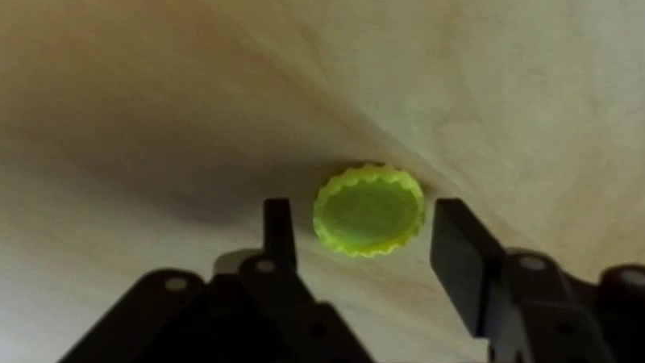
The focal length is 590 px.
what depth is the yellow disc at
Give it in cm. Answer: about 16.6 centimeters
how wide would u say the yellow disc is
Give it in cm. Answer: about 3.2 centimeters
